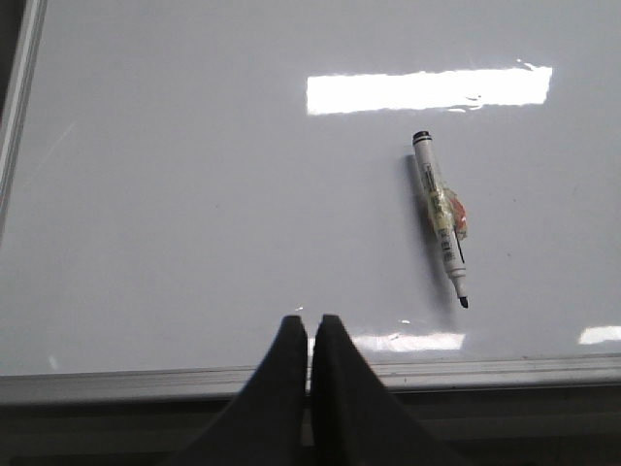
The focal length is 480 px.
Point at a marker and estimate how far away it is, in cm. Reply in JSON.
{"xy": [439, 203], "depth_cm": 35.3}
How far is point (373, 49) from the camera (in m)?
0.429
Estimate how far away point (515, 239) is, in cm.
37.3
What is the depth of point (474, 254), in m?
0.367
